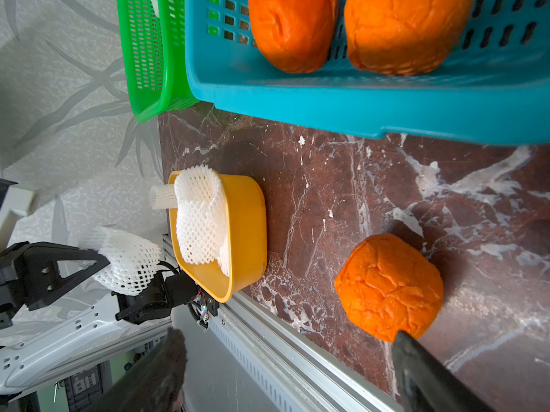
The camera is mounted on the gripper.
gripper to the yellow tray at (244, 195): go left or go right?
left
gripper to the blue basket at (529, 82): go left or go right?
right
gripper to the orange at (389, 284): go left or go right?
right
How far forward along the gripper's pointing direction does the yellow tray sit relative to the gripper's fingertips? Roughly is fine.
20 cm
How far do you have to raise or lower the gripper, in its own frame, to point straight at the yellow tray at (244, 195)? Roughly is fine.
down 3 cm
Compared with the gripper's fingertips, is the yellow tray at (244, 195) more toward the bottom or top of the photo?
top
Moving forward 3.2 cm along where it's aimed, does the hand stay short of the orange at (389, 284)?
yes
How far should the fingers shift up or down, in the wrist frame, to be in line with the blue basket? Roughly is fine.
up 9 cm
